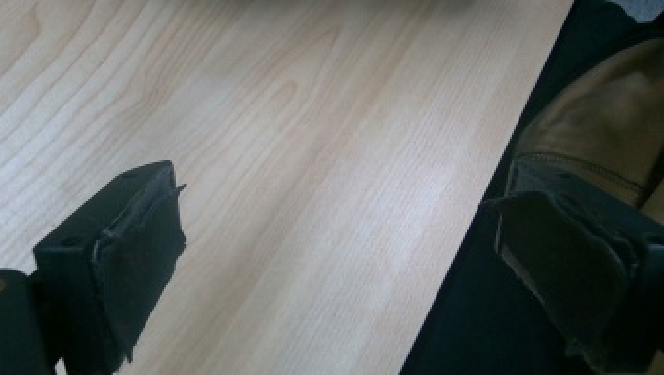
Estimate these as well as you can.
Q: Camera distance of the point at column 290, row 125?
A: approximately 23.3 centimeters
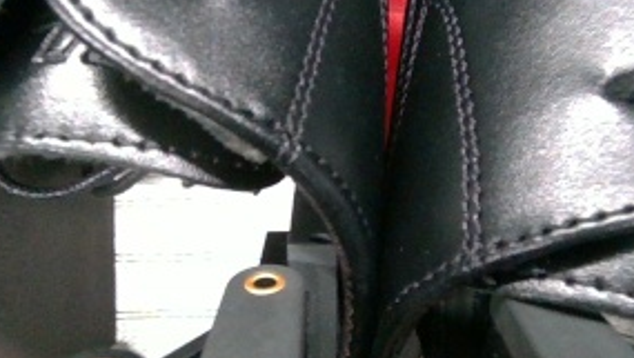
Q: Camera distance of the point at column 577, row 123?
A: approximately 6.6 centimeters
